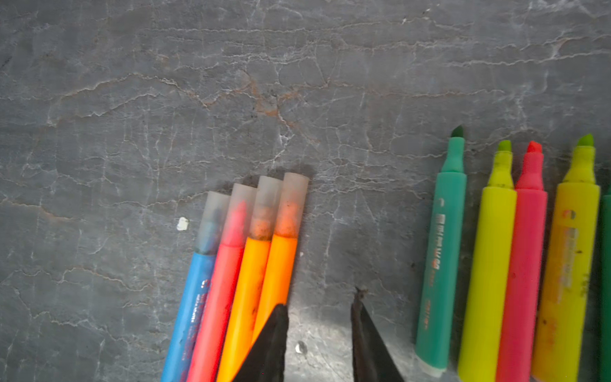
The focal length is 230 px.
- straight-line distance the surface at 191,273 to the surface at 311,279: 7.2cm
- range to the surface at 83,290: 17.5cm
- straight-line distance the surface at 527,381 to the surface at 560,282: 4.7cm
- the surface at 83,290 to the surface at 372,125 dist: 22.5cm
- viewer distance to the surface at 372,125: 14.5cm
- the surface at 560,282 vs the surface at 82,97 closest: The surface at 560,282
